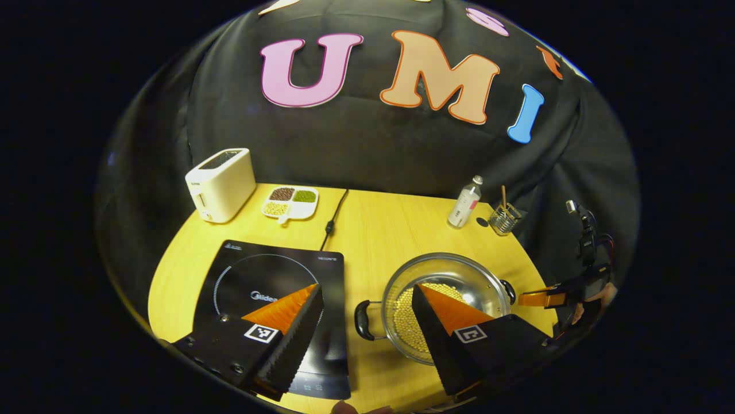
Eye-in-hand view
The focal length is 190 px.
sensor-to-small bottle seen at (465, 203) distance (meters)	0.47
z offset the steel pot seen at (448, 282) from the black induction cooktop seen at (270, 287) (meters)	0.08
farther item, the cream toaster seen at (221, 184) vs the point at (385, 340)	cream toaster seen at (221, 184)
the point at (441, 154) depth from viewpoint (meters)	0.53
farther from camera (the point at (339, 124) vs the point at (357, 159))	point at (357, 159)
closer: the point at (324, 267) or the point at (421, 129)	point at (324, 267)
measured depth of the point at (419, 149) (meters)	0.52
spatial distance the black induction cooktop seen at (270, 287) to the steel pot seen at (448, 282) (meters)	0.34
